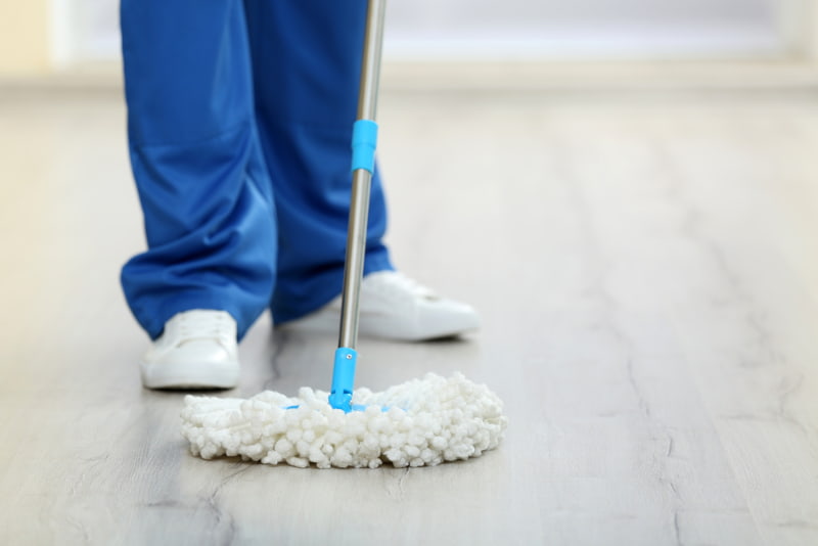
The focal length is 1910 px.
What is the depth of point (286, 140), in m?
2.617
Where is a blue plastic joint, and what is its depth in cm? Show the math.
Position in the image: (343, 378)
Opposite edges: (339, 409), (346, 347)
Span in pixels = √((346 - 339)² + (409 - 347)²) = 62 px
Actual span ≈ 7.0 cm
Distance from the camera = focal length × actual span / span in pixels = 1910 × 7.0 / 62 = 215.6 cm
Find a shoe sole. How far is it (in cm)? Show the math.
Position in the image: (377, 327)
Opposite edges: (281, 325), (478, 329)
Span in pixels = √((478 - 281)² + (329 - 325)²) = 197 px
Actual span ≈ 27.1 cm
Distance from the camera = focal length × actual span / span in pixels = 1910 × 27.1 / 197 = 262.7 cm
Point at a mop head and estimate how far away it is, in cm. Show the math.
Position in the image: (351, 435)
Opposite edges: (182, 431), (504, 419)
Span in pixels = √((504 - 182)² + (431 - 419)²) = 322 px
Actual span ≈ 35.4 cm
Distance from the camera = focal length × actual span / span in pixels = 1910 × 35.4 / 322 = 210.0 cm
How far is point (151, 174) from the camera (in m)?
2.417
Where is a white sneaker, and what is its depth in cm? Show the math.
Position in the image: (397, 312)
Opposite edges: (284, 324), (476, 314)
Span in pixels = √((476 - 284)² + (324 - 314)²) = 192 px
Actual span ≈ 26.4 cm
Distance from the camera = focal length × actual span / span in pixels = 1910 × 26.4 / 192 = 262.6 cm
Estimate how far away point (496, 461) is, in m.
2.130
